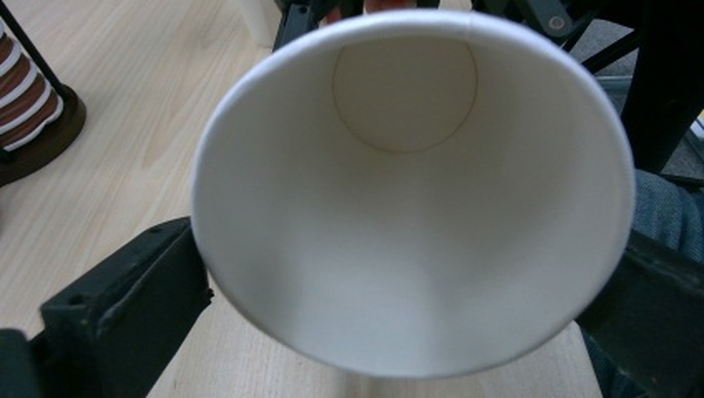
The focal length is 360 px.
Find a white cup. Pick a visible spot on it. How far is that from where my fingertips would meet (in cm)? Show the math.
Where the fingertips would meet: pixel (382, 223), depth: about 11.4 cm
White cup: pixel (420, 291), depth: about 9.8 cm
Forward = object depth - fingertip depth = 9.8 - 11.4 = -1.6 cm
Right of the fingertips: about 0.9 cm
Down from the fingertips: about 1.7 cm
Straight-line distance = sqrt(forward^2 + right^2 + down^2) = sqrt((-1.6)^2 + 0.9^2 + 1.7^2) = 2.5 cm
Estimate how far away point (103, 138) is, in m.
0.268
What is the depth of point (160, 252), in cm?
7.1
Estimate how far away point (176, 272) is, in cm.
7.3
